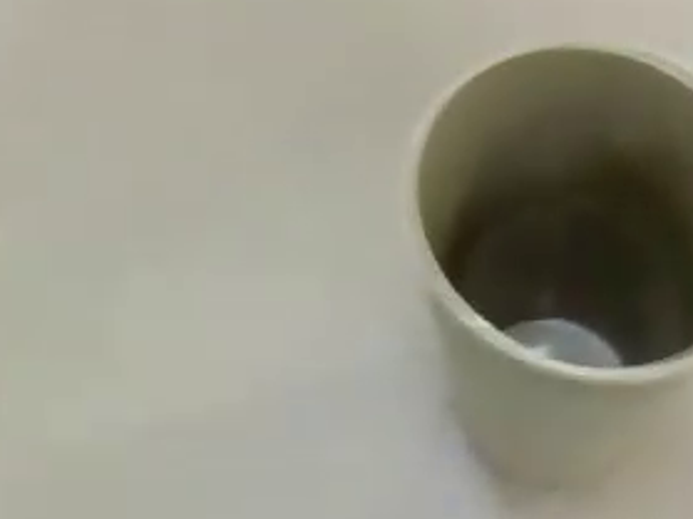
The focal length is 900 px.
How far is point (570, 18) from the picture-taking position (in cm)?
40.9

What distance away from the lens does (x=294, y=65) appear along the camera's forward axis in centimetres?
41.6

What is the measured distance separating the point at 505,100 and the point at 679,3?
228 millimetres

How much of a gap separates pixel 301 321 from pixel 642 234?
0.142m

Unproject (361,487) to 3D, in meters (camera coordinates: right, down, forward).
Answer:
(0.006, 0.084, 0.327)

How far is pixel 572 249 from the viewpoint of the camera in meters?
0.313

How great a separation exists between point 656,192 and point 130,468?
22.1cm

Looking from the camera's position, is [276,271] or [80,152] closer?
[276,271]

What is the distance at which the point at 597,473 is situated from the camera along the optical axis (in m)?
0.310

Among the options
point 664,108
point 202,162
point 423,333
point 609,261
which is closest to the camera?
point 664,108

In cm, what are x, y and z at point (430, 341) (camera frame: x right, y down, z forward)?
(3.3, 3.1, 34.9)

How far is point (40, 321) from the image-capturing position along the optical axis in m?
0.374

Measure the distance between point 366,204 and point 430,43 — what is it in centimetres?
9.0

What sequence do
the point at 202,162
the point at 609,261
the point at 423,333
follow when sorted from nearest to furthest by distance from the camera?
the point at 609,261 → the point at 423,333 → the point at 202,162

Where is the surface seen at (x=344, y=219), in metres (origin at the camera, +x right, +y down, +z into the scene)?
(-0.001, -0.017, 0.376)

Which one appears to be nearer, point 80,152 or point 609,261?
point 609,261

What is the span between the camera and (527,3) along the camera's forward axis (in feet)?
1.362

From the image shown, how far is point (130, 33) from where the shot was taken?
1.443 ft

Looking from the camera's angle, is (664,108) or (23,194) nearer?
(664,108)

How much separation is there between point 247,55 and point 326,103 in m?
0.050

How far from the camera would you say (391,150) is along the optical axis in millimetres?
388

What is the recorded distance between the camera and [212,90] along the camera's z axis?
1.362 feet
